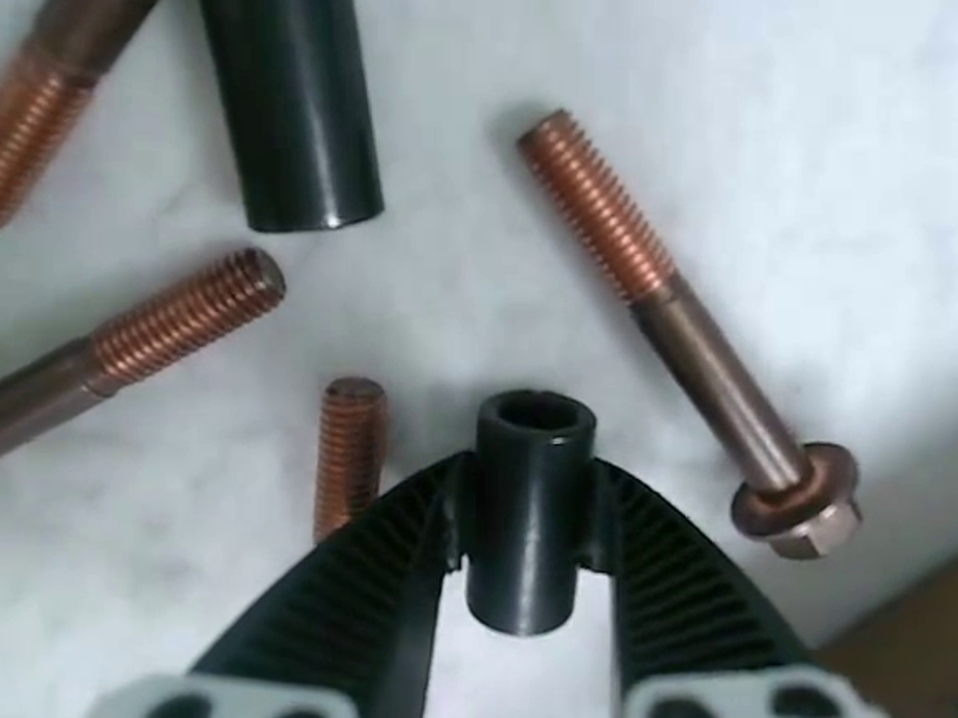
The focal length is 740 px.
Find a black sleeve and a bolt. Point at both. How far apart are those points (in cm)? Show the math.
Black sleeve: at (534, 540), depth ≈ 10.5 cm
Bolt: at (686, 334), depth ≈ 9.9 cm
Offset across the image ≈ 3.5 cm
Depth offset = 10.5 - 9.9 = 0.6 cm
Total distance = √(offset across the image² + depth offset²) = √(3.5² + 0.6²) = 3.6 cm
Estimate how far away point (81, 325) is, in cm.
10.4
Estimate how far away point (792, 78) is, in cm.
9.5
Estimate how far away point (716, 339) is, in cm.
10.1
